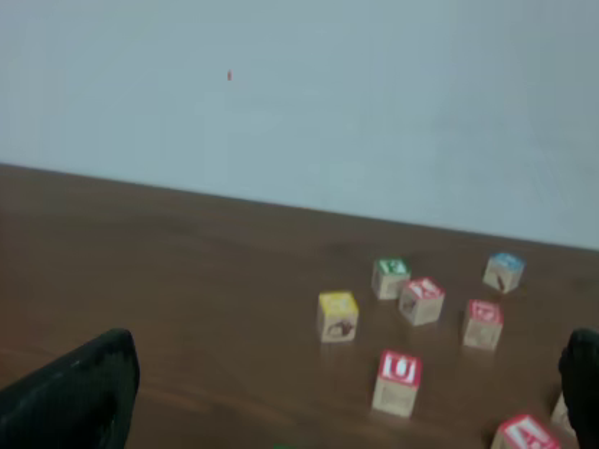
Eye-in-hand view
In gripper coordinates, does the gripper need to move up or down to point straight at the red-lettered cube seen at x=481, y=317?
down
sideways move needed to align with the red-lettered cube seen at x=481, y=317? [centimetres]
12.2 centimetres right
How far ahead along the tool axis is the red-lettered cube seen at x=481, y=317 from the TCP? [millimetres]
254 millimetres
